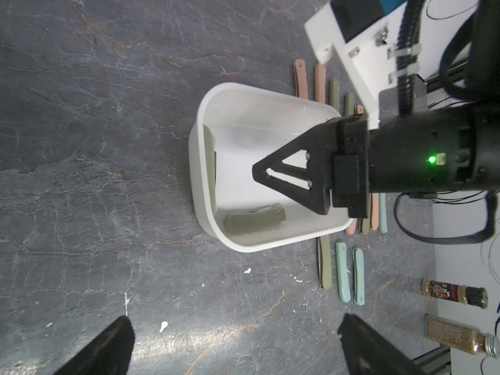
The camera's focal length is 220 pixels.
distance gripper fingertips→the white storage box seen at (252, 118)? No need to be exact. 250 millimetres in a straight line.
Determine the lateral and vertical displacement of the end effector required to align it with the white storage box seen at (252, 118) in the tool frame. Move the gripper 23 millimetres right and 46 millimetres up.
